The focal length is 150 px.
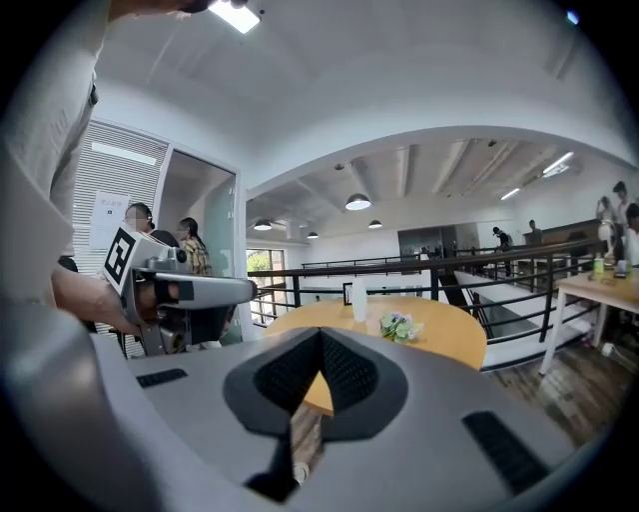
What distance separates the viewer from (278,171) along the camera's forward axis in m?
1.624

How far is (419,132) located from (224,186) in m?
2.237

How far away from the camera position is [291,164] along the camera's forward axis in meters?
1.544

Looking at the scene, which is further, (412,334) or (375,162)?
(375,162)

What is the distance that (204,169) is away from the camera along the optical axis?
138.6 cm

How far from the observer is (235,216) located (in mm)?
1668

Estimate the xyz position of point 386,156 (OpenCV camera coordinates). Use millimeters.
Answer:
(1727, -2563, 3310)

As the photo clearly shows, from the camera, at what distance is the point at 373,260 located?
6.067 m

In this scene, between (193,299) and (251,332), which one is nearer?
(193,299)

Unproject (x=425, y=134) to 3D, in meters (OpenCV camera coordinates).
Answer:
(0.938, -1.075, 0.958)

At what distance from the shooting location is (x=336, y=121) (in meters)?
1.309

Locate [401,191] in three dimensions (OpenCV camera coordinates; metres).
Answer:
(3.037, -2.378, 4.964)

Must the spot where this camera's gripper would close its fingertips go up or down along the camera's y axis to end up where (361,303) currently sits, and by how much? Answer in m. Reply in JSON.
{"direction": "down", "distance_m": 0.158}

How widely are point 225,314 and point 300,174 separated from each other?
1798mm

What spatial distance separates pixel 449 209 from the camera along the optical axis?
188.66 inches

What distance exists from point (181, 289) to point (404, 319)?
552 mm

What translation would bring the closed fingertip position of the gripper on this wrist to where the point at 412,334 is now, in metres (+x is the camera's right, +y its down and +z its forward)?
(0.302, 0.199, 0.297)

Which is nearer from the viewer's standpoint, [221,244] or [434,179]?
[221,244]

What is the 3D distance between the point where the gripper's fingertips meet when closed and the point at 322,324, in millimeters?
635

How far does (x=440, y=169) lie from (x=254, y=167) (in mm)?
5001

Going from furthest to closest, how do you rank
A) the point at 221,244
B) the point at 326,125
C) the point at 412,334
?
the point at 221,244 → the point at 326,125 → the point at 412,334

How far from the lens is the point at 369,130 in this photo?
1141 mm

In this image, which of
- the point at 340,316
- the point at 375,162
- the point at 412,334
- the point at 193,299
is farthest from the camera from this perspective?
the point at 375,162

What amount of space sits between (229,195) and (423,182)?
570.7 centimetres

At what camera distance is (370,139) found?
1.135 meters

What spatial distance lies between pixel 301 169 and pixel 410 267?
1.474 m

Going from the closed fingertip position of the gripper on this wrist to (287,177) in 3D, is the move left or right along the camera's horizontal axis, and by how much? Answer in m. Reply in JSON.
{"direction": "left", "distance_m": 0.392}
